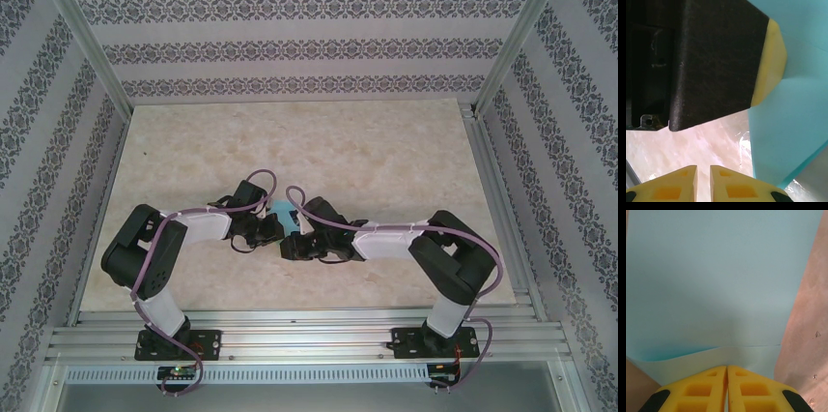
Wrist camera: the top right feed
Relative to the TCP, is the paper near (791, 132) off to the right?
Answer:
Yes.
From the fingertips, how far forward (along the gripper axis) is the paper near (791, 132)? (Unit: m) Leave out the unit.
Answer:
0.016
